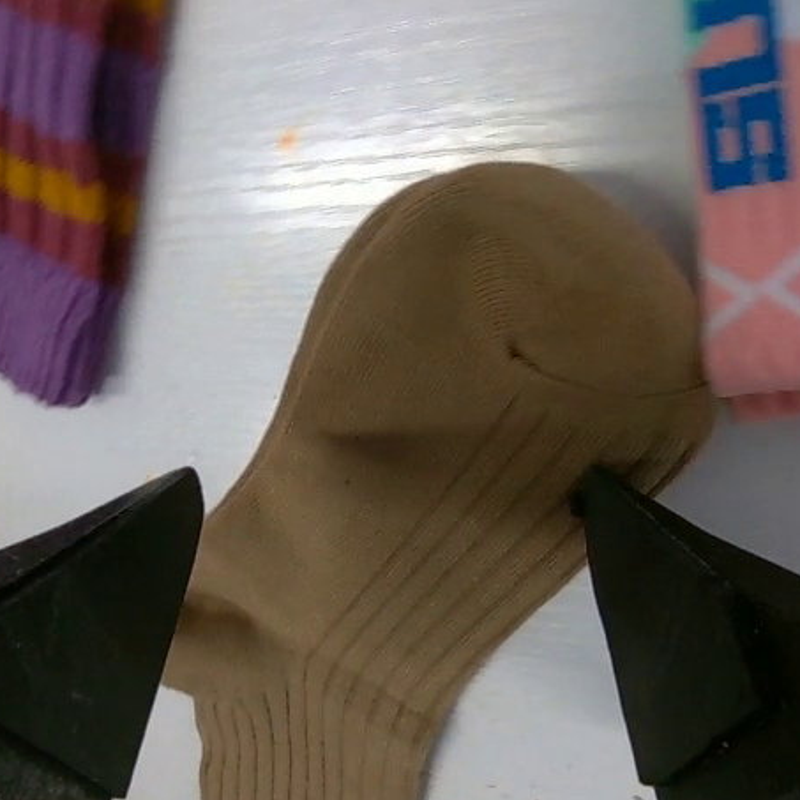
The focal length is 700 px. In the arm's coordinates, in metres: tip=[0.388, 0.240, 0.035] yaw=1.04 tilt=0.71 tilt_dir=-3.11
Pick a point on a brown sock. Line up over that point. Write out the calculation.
Brown sock: at (500, 338)
Spot straight below the gripper: (410, 475)
Offset right in the image ≈ 0.021 m
Offset up in the image ≈ 0.033 m
Image right, in the arm's axes = (cos(yaw), sin(yaw)) = (cos(1.04), sin(1.04)) = (0.506, 0.862)
Image up, in the arm's axes = (-sin(yaw), cos(yaw)) = (-0.862, 0.506)
Move = offset right × image right + offset up × image up = 0.021 × (0.506, 0.862) + 0.033 × (-0.862, 0.506) = (-0.018, 0.035) m
Target = tip + move = (0.388, 0.240) + (-0.018, 0.035) = (0.370, 0.275) m
Distance to move = √((-0.018)² + 0.035²) = 0.039 m
Already lined up (within 0.02 m)? 0.039 ≥ 0.02, so no
